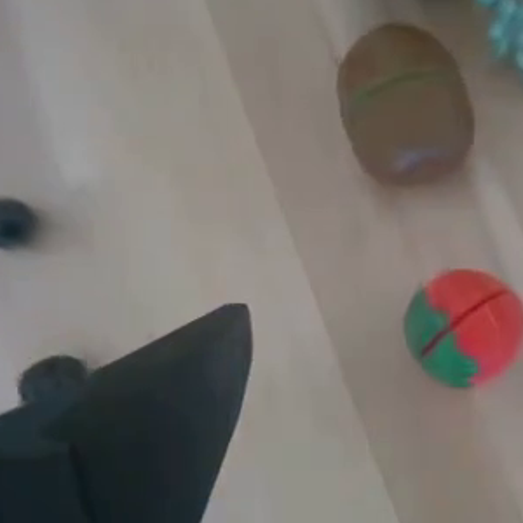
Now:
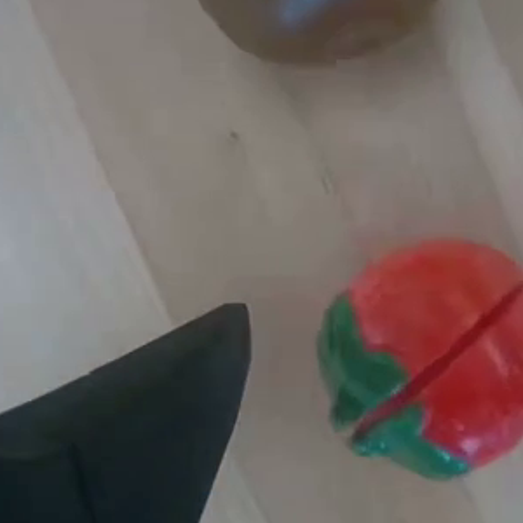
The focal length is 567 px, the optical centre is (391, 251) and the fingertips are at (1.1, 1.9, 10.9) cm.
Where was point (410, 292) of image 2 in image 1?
[449, 285]
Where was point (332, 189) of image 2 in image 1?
[409, 249]
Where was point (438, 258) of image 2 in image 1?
[462, 274]
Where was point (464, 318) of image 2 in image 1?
[474, 296]
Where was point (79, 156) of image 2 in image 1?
[277, 227]
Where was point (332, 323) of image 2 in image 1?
[412, 303]
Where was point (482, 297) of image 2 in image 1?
[483, 289]
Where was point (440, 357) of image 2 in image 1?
[463, 312]
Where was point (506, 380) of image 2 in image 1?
[496, 328]
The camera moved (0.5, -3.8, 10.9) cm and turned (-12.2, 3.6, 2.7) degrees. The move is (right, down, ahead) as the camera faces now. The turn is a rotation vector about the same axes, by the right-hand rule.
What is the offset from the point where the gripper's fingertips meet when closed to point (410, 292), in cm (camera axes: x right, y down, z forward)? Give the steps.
Match in image 1: (449, 285)
Lens distortion: small
Without the rotation = (449, 285) rotated by (12.2, -3.6, -2.7) degrees = (412, 162)
Parallax in y = 162 - 292 = -130 px
Pixels from centre = 162 - 251 = -89 px
Depth = (focal length * move down - pixels from centre * move ahead) / parallax = (567 * (-3.8) - (-89) * 10.9) / (-130) = (-2154.6 - (-970.1)) / (-130) = -1184.5 / (-130) = 9.1 cm
Right of the camera = (x - centre x) * depth / focal length = (410 - 391) * 9.1 / 567 = 0.3 cm
Down from the camera = (y - centre y) * depth / focal length = (292 - 251) * 9.1 / 567 = 0.7 cm
Offset = (right, down, depth) - fingertips = (0.3, 0.7, 9.1) - (1.1, 1.9, 10.9) = (-0.8, -1.2, -1.8) cm
Between the fingers? maybe
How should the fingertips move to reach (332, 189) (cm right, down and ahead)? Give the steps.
Match in image 1: (409, 249)
Lens distortion: small
Without the rotation = (409, 249) rotated by (12.2, -3.6, -2.7) degrees = (370, 126)
Parallax in y = 126 - 189 = -63 px
Pixels from centre = 126 - 251 = -125 px
Depth = (focal length * move down - pixels from centre * move ahead) / parallax = (567 * (-3.8) - (-125) * 10.9) / (-63) = (-2154.6 - (-1362.5)) / (-63) = -792.1 / (-63) = 12.6 cm
Right of the camera = (x - centre x) * depth / focal length = (332 - 391) * 12.6 / 567 = -1.3 cm
Down from the camera = (y - centre y) * depth / focal length = (189 - 251) * 12.6 / 567 = -1.4 cm
Offset = (right, down, depth) - fingertips = (-1.3, -1.4, 12.6) - (1.1, 1.9, 10.9) = (-2.4, -3.3, 1.7) cm
Between the fingers? no
